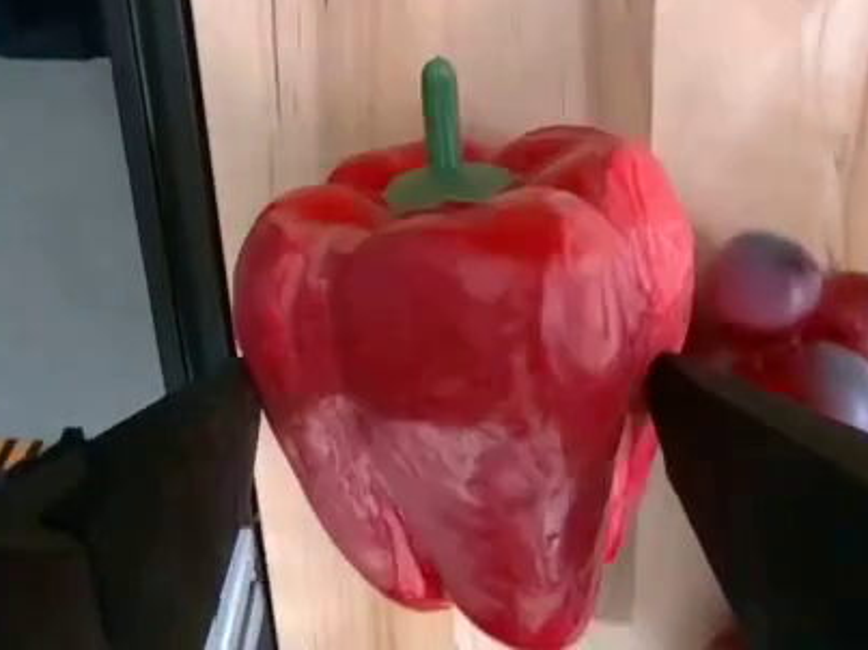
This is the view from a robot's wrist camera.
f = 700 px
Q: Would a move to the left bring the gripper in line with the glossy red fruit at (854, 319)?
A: no
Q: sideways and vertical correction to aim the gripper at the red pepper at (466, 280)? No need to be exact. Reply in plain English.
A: The move is 3 mm to the left and 24 mm up.
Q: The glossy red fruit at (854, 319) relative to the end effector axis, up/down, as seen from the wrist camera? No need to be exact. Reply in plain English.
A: 3 mm up relative to the gripper axis.
